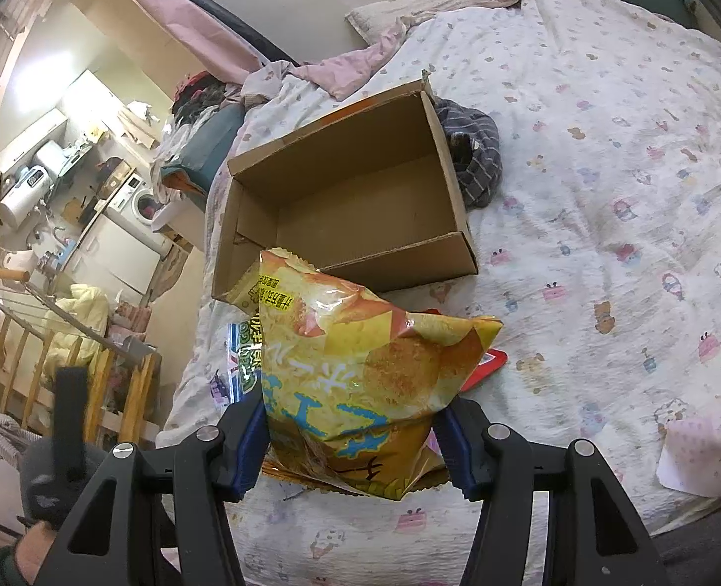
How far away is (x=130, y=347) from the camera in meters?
1.31

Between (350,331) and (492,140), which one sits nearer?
(350,331)

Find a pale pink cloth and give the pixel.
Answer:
[703,458]

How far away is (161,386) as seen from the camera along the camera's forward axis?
4.447 ft

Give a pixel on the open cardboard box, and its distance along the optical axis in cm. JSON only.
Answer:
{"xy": [346, 209], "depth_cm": 39.3}

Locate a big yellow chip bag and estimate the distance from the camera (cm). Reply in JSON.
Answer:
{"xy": [365, 383], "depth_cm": 7.8}

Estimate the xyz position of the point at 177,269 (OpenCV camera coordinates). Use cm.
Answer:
(-143.2, -19.1, 209.6)

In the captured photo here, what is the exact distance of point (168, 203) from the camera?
854mm

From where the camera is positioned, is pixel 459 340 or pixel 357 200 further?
pixel 357 200

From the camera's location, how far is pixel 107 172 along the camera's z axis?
6.517 ft

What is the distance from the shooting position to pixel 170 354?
4.849 ft

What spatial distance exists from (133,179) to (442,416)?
325.8 cm

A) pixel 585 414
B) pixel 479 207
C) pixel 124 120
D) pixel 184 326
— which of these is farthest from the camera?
pixel 124 120

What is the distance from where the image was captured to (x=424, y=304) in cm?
28.7

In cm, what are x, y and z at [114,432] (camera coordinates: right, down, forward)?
(-129.6, 73.7, 109.5)

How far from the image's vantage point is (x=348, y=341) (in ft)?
0.26

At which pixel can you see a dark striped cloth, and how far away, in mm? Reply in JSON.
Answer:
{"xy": [475, 164], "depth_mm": 292}

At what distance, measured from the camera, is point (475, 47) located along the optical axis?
1.680ft

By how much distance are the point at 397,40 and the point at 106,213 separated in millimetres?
2631

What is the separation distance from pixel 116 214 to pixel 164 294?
0.95 metres

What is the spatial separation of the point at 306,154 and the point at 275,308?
31.5cm

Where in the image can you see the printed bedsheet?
(614, 214)
